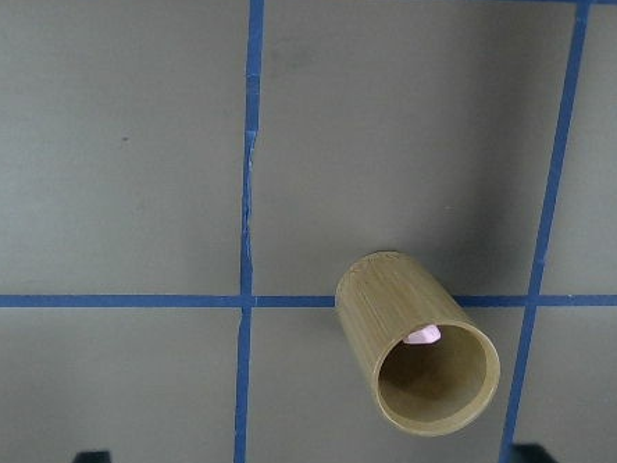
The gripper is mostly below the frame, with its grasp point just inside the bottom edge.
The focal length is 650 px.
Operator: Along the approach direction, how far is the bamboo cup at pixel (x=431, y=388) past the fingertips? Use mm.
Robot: 284 mm
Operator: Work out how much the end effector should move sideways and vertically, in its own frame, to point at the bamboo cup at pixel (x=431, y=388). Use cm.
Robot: 10.9 cm right and 8.6 cm down
